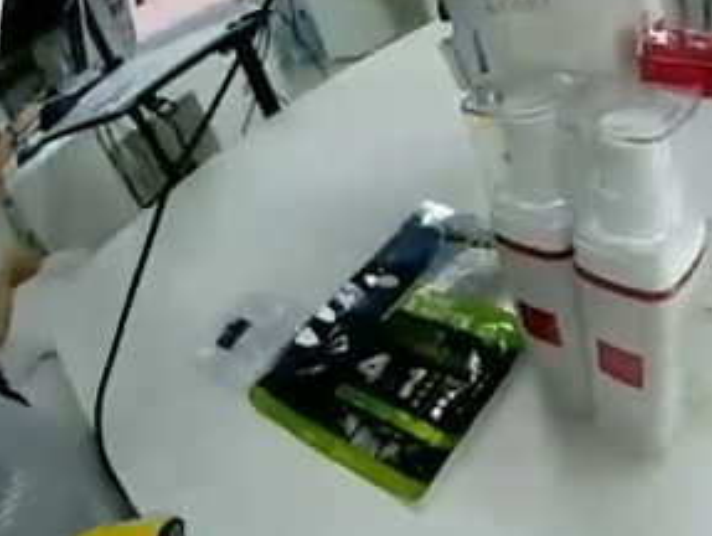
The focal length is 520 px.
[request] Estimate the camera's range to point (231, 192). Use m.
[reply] Approximately 0.493 m
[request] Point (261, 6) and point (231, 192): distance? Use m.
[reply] Approximately 0.326 m
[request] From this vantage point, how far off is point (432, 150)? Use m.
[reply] Approximately 0.394 m
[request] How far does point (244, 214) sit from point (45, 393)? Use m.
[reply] Approximately 0.226 m
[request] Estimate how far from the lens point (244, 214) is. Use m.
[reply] Approximately 0.437 m
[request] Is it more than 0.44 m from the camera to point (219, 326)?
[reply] No
